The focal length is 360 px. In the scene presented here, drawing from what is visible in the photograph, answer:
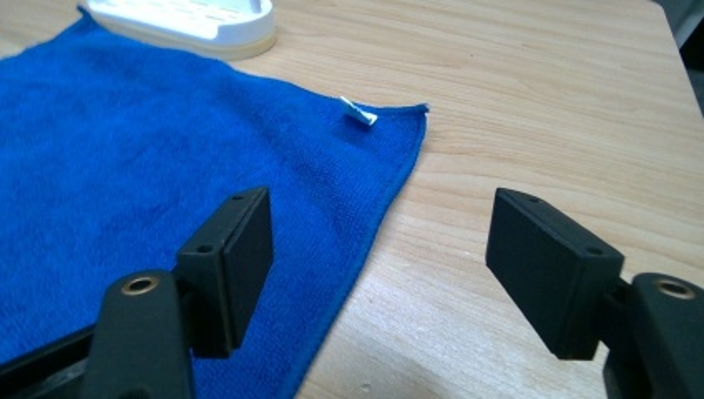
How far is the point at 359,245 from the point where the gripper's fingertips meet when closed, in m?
0.050

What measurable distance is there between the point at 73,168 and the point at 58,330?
0.091 meters

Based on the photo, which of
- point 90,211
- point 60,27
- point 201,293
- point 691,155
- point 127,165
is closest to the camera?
point 201,293

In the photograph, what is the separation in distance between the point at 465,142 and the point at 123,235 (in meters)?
0.185

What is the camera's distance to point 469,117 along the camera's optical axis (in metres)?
0.229

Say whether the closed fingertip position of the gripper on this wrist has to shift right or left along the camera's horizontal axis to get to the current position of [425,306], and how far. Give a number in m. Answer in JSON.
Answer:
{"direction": "right", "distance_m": 0.022}

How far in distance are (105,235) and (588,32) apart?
39.6 centimetres

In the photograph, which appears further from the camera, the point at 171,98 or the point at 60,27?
the point at 60,27

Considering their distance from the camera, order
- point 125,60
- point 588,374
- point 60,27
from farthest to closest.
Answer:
point 60,27 → point 125,60 → point 588,374

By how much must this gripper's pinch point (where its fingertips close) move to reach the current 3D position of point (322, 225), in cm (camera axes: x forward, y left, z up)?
(5.4, 2.2, -0.5)

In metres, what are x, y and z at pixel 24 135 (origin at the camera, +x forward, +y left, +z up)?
(0.203, 0.185, 0.036)

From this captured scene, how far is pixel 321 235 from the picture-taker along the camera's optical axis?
0.163m

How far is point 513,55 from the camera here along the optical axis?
0.938ft

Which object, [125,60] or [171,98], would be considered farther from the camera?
[125,60]

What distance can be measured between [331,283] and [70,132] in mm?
179

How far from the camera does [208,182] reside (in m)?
0.183

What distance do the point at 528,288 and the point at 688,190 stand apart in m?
0.183

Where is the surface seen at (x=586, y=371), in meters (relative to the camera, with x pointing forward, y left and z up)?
(0.134, -0.088, -0.064)

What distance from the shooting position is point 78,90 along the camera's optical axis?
232 mm

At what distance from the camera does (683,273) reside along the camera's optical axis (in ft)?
0.532

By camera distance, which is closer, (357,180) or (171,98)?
(357,180)

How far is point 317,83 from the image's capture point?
248 millimetres

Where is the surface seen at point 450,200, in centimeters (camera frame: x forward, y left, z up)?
(18.4, -5.1, -0.1)

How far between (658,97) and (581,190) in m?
0.130

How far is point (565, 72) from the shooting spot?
0.272 metres

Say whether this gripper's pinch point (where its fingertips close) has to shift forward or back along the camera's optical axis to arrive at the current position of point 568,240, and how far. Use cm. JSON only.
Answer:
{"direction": "back", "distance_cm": 3.9}

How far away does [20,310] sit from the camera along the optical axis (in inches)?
5.42
